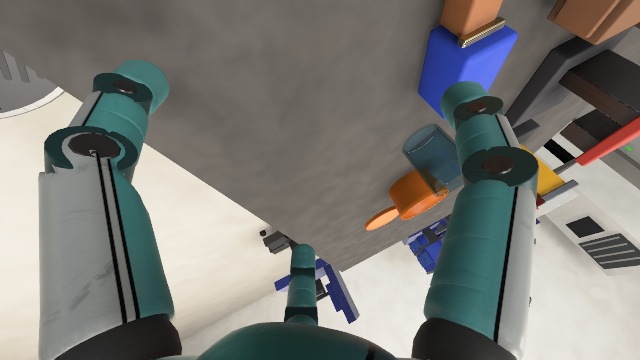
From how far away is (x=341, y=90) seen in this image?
0.20m

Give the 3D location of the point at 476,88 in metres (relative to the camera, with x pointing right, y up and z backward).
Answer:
(0.068, 0.040, -0.104)

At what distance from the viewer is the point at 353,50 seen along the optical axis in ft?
0.58

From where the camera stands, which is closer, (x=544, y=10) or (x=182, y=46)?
(x=182, y=46)

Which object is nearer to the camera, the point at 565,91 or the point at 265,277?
the point at 565,91

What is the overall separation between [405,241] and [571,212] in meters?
2.60

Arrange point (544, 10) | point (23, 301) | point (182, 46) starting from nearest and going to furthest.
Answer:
point (182, 46), point (544, 10), point (23, 301)

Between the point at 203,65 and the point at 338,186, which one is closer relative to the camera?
the point at 203,65

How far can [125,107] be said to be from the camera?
0.261ft

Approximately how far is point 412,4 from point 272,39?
0.10 meters

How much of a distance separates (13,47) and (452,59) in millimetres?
249

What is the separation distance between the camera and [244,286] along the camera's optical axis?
3400 millimetres

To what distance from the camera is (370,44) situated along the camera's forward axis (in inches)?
7.09

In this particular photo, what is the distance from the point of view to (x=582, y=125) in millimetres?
338

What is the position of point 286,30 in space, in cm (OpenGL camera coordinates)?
(-2.0, 9.1, -14.6)

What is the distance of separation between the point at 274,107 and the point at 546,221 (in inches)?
223.98

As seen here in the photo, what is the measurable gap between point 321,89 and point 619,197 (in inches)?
188.26

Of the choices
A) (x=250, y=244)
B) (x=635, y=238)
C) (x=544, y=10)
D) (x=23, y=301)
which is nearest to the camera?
(x=544, y=10)

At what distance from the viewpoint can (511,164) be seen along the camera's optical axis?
2.68 inches

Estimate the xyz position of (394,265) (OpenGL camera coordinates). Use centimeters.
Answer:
(135.8, -155.8, -438.2)

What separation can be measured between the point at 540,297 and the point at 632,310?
1.12 meters

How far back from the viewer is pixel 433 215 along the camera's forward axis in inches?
37.69

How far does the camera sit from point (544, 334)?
3.57 meters
